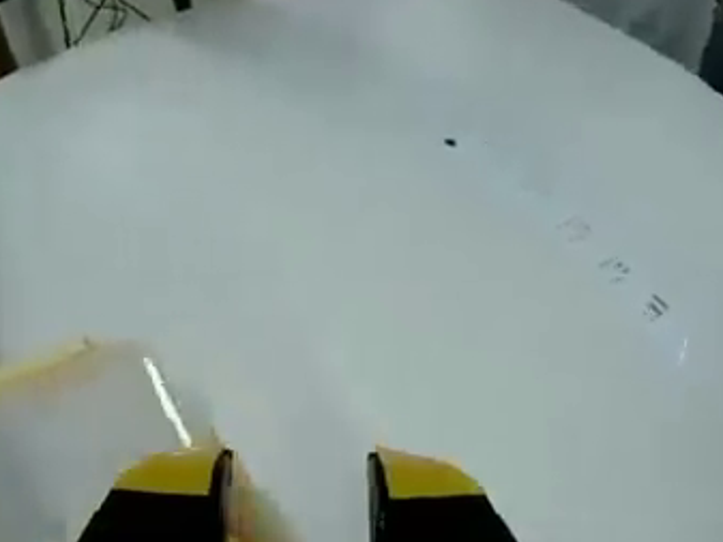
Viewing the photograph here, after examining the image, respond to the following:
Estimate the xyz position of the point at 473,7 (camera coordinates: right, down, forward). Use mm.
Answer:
(198, -423, 638)

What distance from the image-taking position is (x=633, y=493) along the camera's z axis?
0.643 ft

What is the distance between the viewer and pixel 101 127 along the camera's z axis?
37.0cm

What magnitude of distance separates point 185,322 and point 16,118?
383 mm

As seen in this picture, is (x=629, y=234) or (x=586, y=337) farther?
(x=629, y=234)

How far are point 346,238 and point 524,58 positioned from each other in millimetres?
394

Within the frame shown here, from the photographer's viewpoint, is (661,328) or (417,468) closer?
(417,468)

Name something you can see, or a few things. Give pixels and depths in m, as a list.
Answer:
- table [490,228]: 0.309 m

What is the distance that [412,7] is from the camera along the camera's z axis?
0.608 m

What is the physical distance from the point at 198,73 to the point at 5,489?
0.434 metres

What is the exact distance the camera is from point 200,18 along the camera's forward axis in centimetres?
56.2

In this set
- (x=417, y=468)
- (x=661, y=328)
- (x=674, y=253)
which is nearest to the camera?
(x=417, y=468)

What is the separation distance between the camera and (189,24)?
54.5cm

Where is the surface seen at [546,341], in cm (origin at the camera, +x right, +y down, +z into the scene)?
(11.1, 4.2, 25.4)

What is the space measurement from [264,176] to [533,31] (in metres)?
0.523

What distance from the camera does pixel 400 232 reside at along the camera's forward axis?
30.1 cm

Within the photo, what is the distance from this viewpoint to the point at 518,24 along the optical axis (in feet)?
1.971

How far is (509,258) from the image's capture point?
0.963ft
